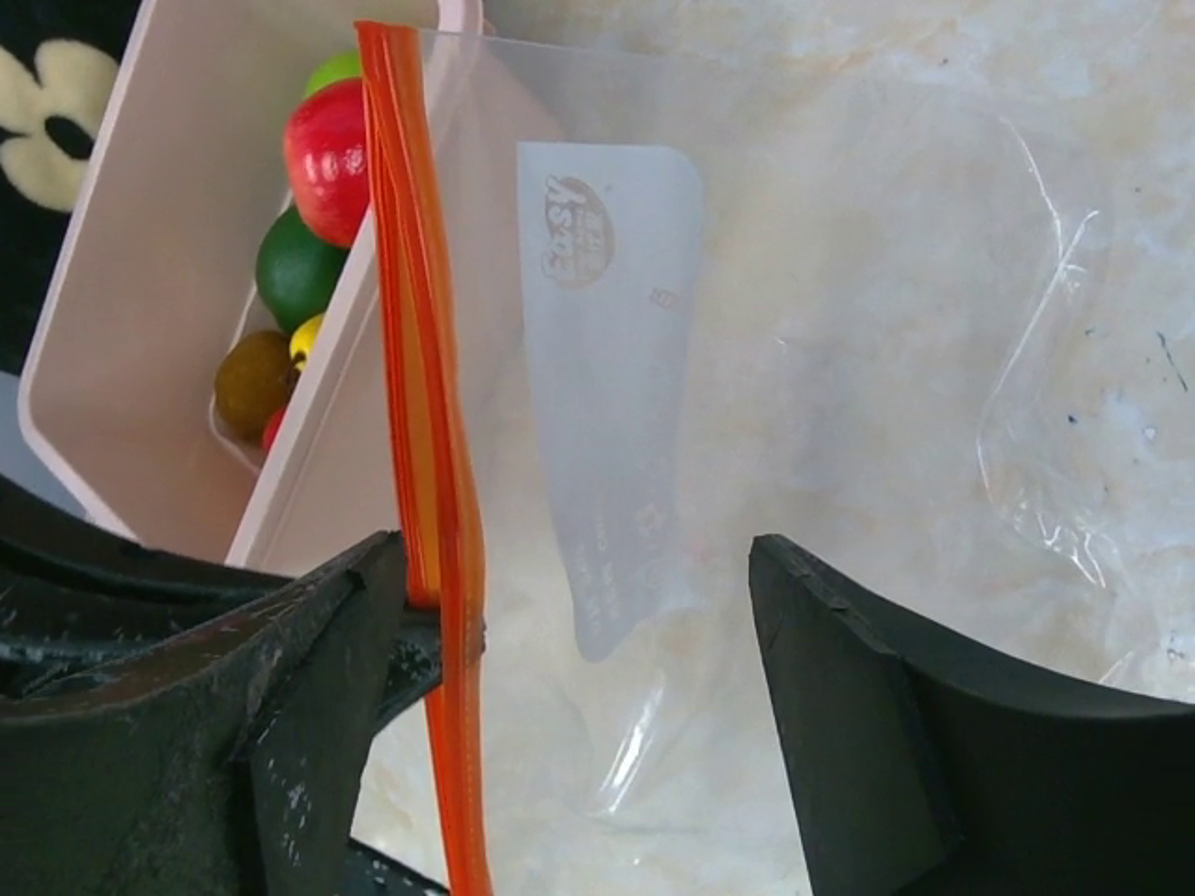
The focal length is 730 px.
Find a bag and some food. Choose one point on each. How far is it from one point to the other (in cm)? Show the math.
Bag: at (712, 307), depth ≈ 36.3 cm
Food: at (325, 129), depth ≈ 32.8 cm
Difference across the image ≈ 19.4 cm
Depth difference = 36.3 - 32.8 = 3.5 cm
Total distance = √(difference across the image² + depth difference²) = √(19.4² + 3.5²) = 19.7 cm
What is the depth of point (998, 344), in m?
0.302
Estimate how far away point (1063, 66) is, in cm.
29.7
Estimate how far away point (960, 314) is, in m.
0.310
